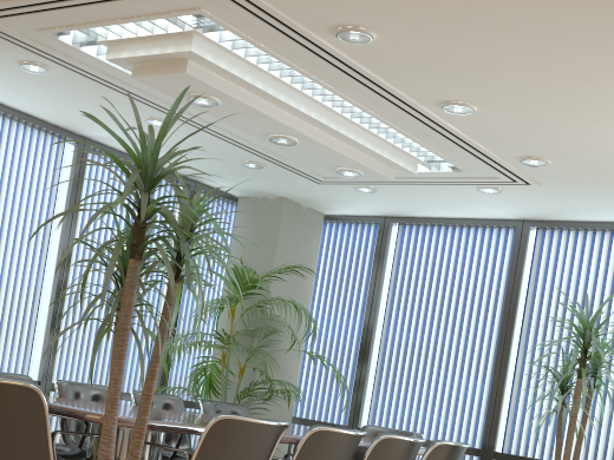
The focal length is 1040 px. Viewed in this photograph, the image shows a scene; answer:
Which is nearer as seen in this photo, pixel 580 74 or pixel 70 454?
pixel 580 74

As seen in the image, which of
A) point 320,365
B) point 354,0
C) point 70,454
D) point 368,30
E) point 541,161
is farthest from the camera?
point 320,365

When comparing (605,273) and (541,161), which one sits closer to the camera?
(541,161)

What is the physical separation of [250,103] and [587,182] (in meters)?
3.06

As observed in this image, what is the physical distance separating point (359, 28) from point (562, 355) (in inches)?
171

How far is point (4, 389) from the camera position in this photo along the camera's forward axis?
18.1ft

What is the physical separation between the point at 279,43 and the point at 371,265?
17.7 ft

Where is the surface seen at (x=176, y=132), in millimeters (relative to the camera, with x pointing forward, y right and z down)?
(8879, -1100, -812)

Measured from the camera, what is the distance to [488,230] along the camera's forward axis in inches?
423

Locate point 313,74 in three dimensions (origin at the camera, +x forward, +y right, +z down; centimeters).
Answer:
(684, 3, -97)

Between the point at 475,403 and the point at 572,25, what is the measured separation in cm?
562

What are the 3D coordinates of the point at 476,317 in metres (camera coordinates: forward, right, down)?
(10.67, 1.69, 0.89)

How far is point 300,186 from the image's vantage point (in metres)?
10.4

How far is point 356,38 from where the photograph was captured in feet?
19.7

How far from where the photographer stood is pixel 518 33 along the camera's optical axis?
571 cm

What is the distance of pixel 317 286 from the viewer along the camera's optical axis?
38.6 feet

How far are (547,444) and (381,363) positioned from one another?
198 centimetres

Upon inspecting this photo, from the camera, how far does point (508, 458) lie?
10.0 metres

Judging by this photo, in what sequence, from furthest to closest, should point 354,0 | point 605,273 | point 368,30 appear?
1. point 605,273
2. point 368,30
3. point 354,0

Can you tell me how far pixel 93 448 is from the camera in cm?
636

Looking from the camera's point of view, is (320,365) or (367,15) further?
(320,365)

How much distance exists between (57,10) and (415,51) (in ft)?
6.84

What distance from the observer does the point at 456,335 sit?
10677 millimetres
